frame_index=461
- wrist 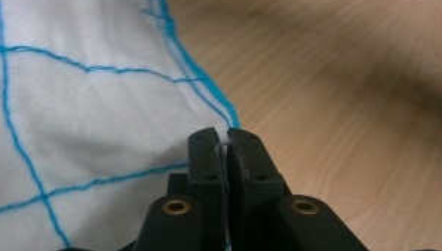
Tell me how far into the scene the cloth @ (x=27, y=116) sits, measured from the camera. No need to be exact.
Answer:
0.09 meters
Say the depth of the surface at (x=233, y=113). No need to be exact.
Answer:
0.16 meters
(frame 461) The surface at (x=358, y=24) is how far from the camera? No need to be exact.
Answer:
0.24 meters
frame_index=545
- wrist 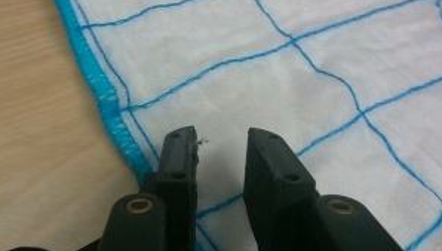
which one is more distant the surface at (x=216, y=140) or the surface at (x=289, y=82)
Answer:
the surface at (x=289, y=82)
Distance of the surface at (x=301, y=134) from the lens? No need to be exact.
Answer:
0.13 meters
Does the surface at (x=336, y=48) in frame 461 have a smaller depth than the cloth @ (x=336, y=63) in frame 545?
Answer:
no
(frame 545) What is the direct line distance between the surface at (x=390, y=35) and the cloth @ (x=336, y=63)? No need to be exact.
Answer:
0.04 meters
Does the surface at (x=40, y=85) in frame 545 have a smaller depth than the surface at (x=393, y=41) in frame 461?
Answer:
yes
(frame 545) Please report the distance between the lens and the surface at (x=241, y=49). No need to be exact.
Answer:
0.15 meters
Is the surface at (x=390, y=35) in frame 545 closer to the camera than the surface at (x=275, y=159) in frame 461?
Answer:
no
